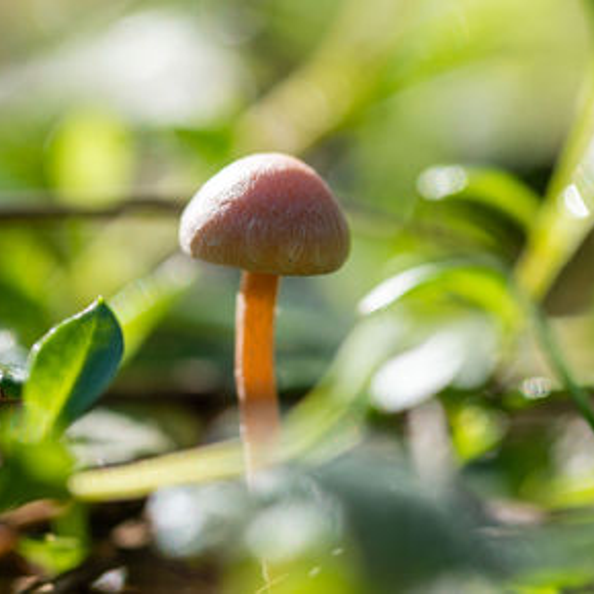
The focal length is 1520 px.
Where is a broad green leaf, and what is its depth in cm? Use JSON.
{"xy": [70, 369], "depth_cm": 12.5}
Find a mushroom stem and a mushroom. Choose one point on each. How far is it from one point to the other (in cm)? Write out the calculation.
Mushroom stem: at (257, 367), depth ≈ 14.9 cm
Mushroom: at (267, 248), depth ≈ 13.6 cm
Difference across the image ≈ 1.1 cm
Depth difference = 14.9 − 13.6 = 1.3 cm
Straight-line distance = √(difference across the image² + depth difference²) = √(1.1² + 1.3²) = 1.7 cm
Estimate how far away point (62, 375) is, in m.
0.125
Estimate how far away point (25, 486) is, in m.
0.128
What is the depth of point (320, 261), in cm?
13.7
